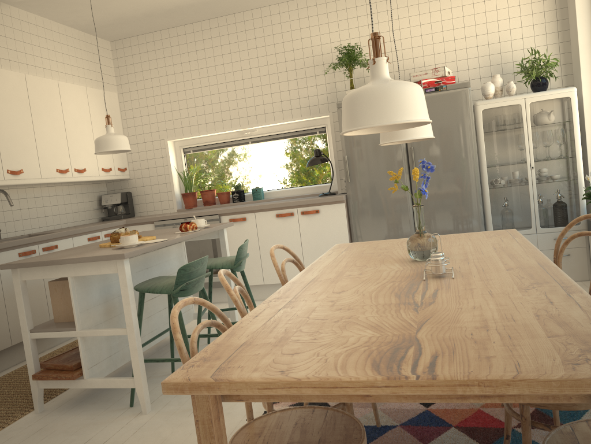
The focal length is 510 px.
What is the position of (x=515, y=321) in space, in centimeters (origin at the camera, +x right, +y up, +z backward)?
(48, -23, -112)

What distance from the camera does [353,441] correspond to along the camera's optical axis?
136 centimetres

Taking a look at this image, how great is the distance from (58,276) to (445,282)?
6.93 feet

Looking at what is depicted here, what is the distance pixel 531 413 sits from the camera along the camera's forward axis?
7.18 feet

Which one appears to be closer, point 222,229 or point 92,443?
point 92,443

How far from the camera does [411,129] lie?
2.01 m

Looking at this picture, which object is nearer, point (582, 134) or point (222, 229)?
point (222, 229)

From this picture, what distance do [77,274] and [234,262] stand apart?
3.19 ft

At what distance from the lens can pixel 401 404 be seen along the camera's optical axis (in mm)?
2428

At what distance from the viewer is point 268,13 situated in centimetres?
519

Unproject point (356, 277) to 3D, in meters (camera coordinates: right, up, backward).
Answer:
(0.22, -0.21, -1.79)

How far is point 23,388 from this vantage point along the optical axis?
3299 millimetres

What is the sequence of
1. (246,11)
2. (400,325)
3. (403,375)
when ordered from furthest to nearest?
(246,11)
(400,325)
(403,375)

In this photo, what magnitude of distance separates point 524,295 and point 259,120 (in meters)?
4.30

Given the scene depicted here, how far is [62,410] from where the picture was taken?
2884 mm

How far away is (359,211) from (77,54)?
10.6 feet

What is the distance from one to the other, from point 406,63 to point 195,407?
14.5 feet

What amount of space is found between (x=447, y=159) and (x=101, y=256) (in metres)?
2.96

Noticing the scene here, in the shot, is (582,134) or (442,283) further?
(582,134)

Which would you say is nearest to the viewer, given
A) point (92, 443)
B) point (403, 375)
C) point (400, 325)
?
point (403, 375)

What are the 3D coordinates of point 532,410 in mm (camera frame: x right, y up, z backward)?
(1024, -826, -2206)

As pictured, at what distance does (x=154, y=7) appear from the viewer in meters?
4.84

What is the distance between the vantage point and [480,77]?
15.5ft
